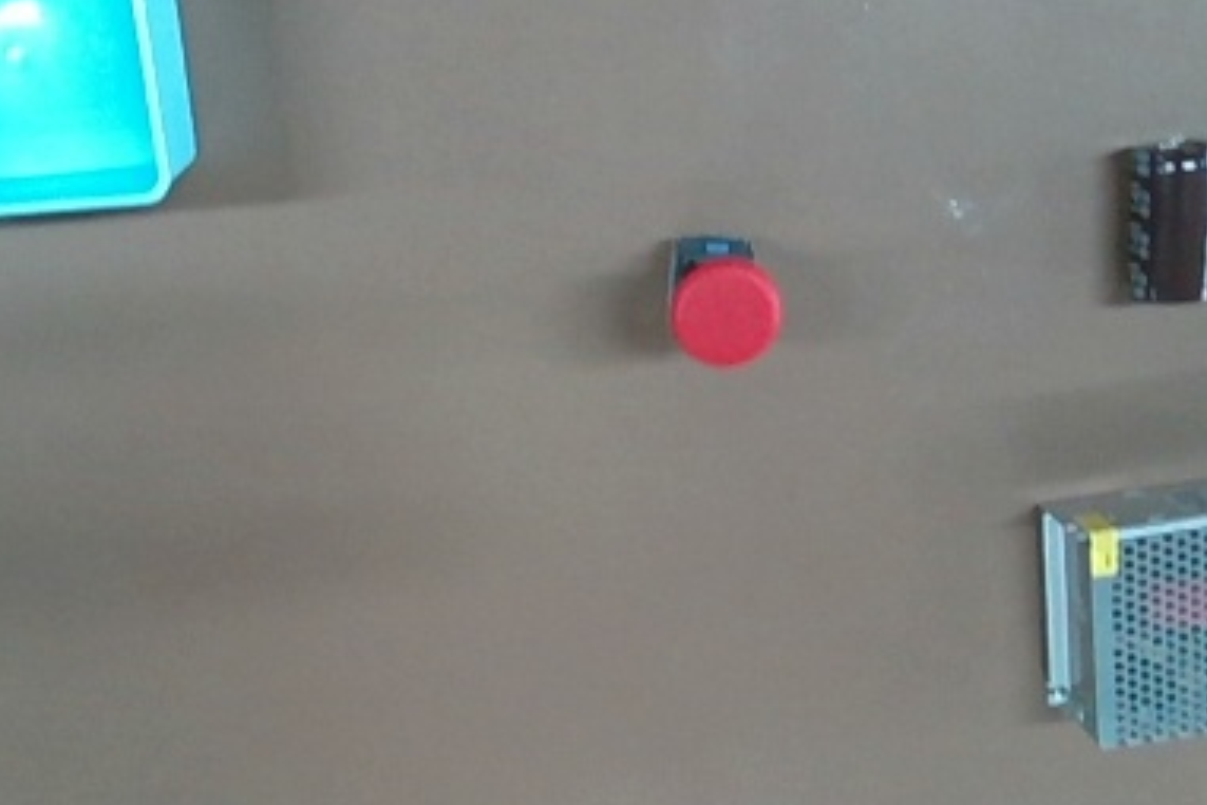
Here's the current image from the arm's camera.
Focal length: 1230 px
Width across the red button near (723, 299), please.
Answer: 4 centimetres
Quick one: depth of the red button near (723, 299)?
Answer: 43 centimetres
